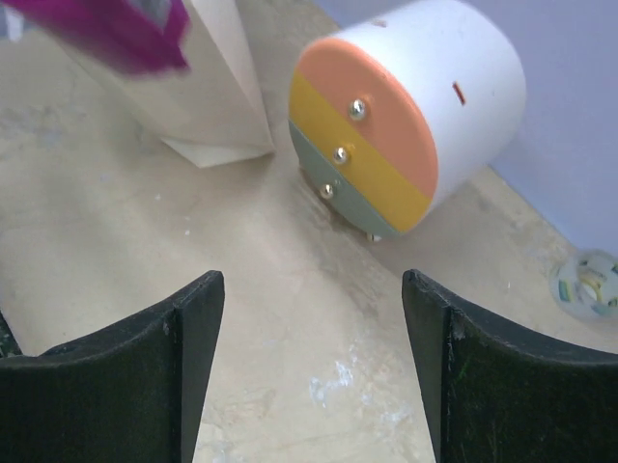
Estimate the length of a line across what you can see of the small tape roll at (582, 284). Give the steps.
Real size ≈ 9.8 cm
Edge pixels: (584, 252), (584, 318)
Size in the image = 318 - 252 = 66 px
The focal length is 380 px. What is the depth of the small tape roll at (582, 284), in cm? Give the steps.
Distance = focal length × real size / size in the image = 380 × 9.8 / 66 = 56.4 cm
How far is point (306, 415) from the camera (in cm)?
44.6
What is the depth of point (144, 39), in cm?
35.6
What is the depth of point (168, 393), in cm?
9.3
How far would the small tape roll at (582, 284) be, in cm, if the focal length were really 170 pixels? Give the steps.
Distance = focal length × real size / size in the image = 170 × 9.8 / 66 = 25.2 cm
